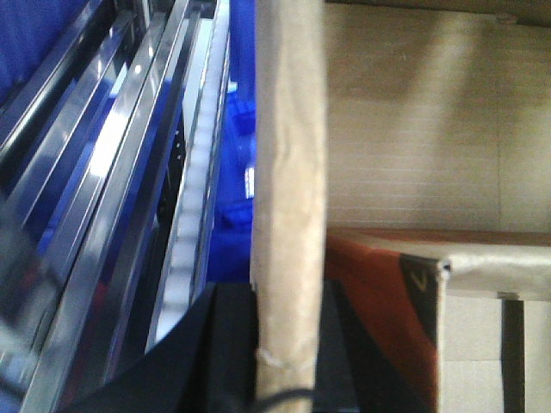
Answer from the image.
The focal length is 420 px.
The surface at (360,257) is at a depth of 153 millimeters.
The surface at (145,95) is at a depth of 565 millimeters.
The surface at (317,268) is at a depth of 80 millimeters.
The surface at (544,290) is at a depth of 136 millimeters.
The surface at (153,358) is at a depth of 81 millimeters.
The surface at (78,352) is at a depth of 348 millimeters.
